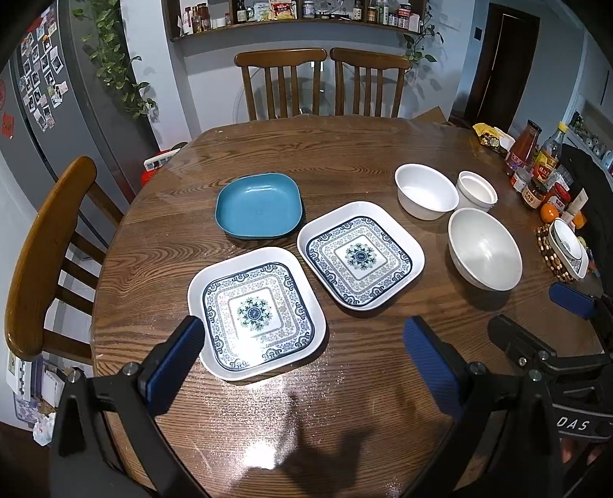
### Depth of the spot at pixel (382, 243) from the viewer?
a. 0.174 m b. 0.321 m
b

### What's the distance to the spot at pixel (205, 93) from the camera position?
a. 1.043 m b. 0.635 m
a

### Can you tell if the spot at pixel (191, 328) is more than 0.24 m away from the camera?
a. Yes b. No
b

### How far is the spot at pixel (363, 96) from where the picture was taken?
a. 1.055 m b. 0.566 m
a

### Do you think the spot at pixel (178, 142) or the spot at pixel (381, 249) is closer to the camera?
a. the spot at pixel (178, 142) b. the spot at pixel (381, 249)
b

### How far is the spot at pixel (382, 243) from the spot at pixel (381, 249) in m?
0.009 m

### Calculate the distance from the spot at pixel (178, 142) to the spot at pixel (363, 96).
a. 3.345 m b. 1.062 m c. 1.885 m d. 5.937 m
b

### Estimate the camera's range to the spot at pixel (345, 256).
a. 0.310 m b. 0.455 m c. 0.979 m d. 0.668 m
a

